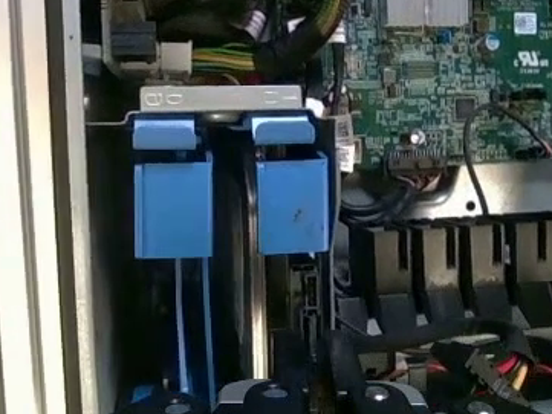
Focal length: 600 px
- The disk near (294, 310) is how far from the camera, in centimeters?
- It's about 18 centimeters away.
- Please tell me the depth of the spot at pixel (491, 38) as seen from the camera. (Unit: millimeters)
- I'd say 311 millimeters.
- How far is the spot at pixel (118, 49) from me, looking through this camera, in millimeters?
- The camera is 172 millimeters from the spot at pixel (118, 49).
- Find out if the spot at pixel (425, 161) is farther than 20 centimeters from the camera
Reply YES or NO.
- YES
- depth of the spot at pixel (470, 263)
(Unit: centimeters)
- I'd estimate 25 centimeters.
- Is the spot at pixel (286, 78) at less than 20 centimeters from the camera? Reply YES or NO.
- NO
